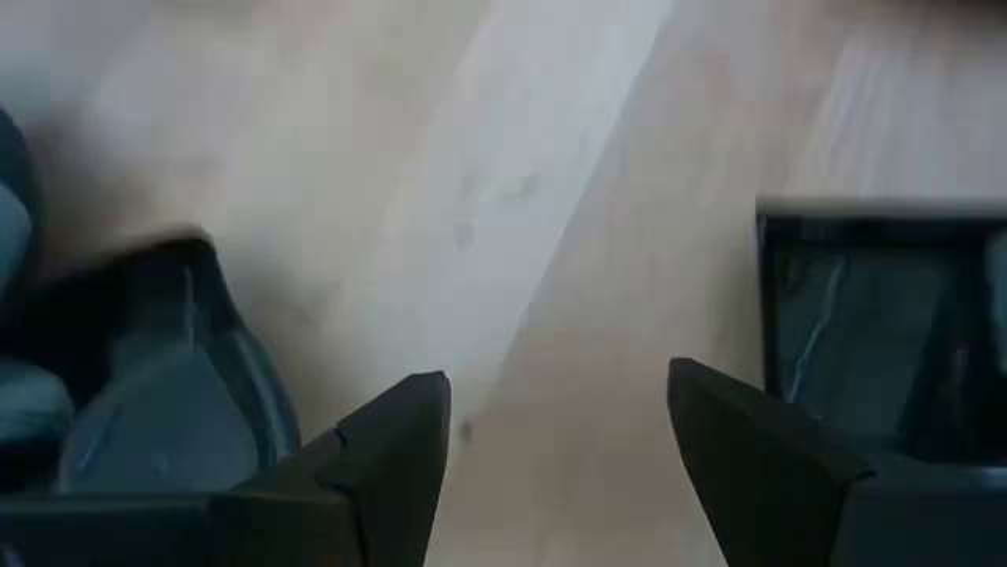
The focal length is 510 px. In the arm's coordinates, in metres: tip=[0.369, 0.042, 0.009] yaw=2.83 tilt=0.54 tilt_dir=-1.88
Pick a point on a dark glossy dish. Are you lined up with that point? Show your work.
Dark glossy dish: pixel (142, 378)
Going straight down, the gripper lands at: (550, 379)
Gap right in the picture ~ -0.084 m
Gap up in the picture ~ 0.000 m
Picture right, in the arm's axes = (cos(yaw), sin(yaw)) = (cos(2.83), sin(2.83)) = (-0.952, 0.307)
Picture up, in the arm's axes = (-sin(yaw), cos(yaw)) = (-0.307, -0.952)
Move = gap right * picture right + gap up * picture up = -0.084 * (-0.952, 0.307) + 0.000 * (-0.307, -0.952) = (0.080, -0.026) m
Target = tip + move = (0.369, 0.042) + (0.080, -0.026) = (0.449, 0.016) m
Length of the move = sqrt(0.080**2 + (-0.026)**2) = 0.084 m
Lined up (within 0.02 m)? 0.084 >= 0.02, so no
